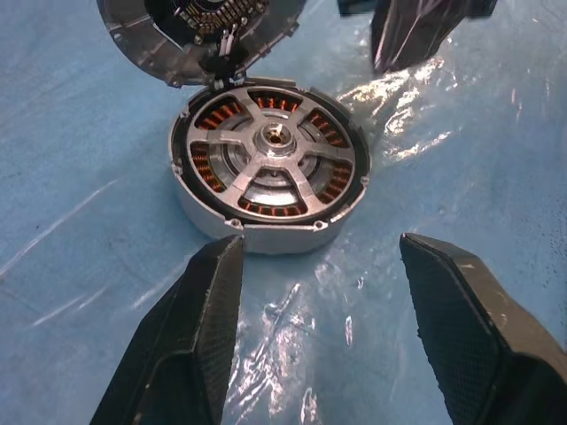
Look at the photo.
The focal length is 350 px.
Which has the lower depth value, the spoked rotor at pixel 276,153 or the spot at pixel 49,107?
The spoked rotor at pixel 276,153.

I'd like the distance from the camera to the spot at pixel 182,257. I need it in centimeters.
16.0cm.

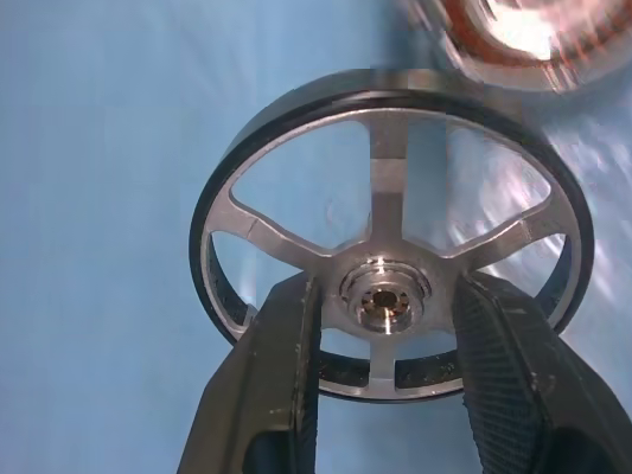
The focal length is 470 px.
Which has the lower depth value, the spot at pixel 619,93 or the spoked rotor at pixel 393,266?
The spoked rotor at pixel 393,266.

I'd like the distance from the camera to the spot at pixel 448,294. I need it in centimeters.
10.1cm.

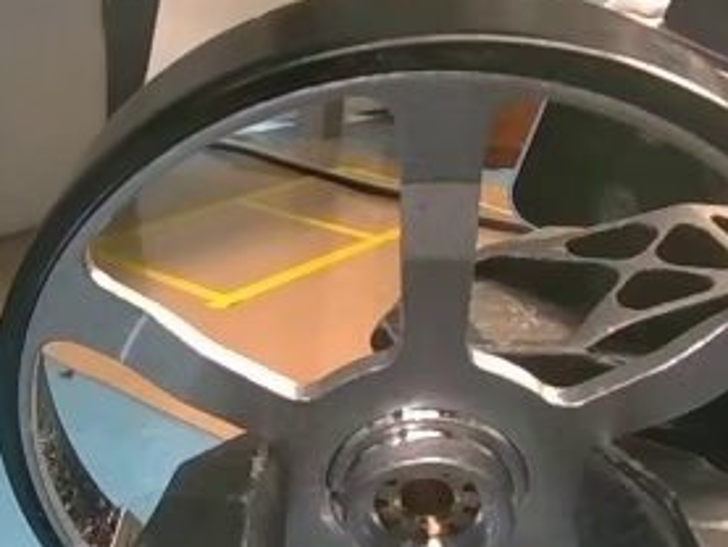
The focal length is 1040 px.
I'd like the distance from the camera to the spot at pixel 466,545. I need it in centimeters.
9.9cm.

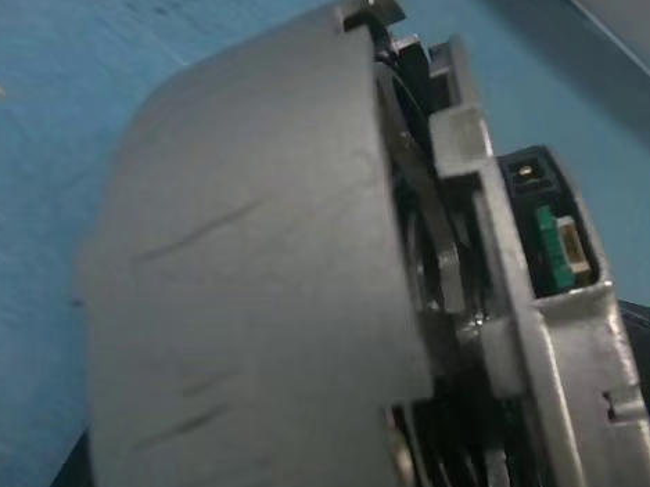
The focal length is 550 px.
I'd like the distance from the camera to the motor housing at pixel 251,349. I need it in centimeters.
5.8cm.

